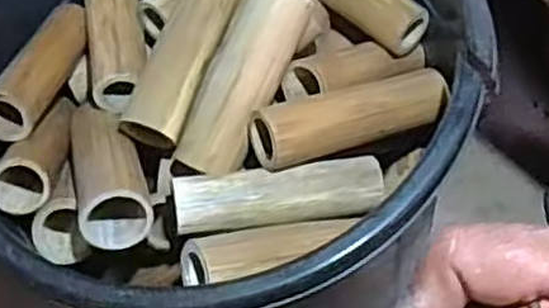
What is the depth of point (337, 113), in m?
0.675
